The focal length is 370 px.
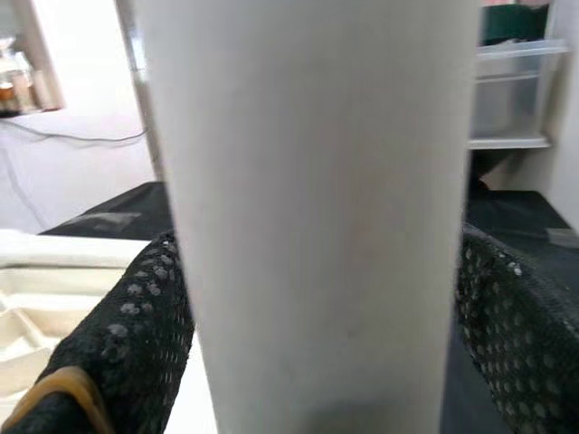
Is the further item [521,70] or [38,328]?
[521,70]

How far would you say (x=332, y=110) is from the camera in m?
0.035

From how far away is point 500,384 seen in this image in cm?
6.7

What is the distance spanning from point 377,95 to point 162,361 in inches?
2.17

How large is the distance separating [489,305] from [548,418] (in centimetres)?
1.9

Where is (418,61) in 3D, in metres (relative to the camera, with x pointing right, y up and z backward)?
(0.012, 0.014, -0.034)

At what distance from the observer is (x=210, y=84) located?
44 mm

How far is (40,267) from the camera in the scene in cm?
40.1

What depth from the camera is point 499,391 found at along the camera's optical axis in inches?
2.67

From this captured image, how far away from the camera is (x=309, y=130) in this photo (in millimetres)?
36

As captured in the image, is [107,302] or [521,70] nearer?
[107,302]

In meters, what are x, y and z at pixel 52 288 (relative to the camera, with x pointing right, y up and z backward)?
(-0.247, -0.079, -0.383)

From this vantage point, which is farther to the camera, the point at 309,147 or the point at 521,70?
the point at 521,70

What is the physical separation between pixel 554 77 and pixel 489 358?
1.924 feet

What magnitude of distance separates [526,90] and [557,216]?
183 millimetres

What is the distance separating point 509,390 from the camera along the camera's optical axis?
6.4cm

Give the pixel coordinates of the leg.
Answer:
(308, 218)

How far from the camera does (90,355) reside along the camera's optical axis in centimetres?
5.4
